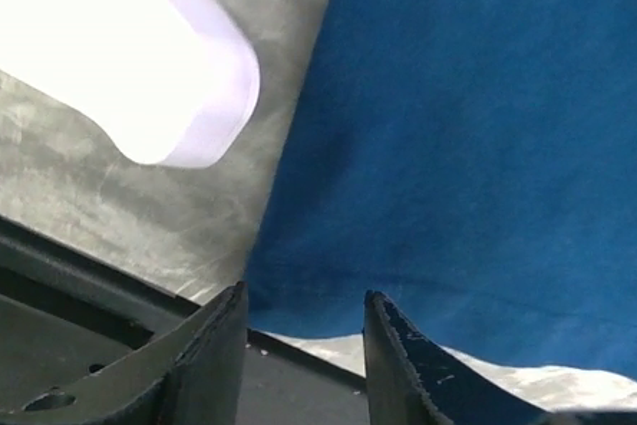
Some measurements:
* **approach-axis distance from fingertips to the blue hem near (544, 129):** 2.7 cm
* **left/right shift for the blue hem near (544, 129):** 6.0 cm right
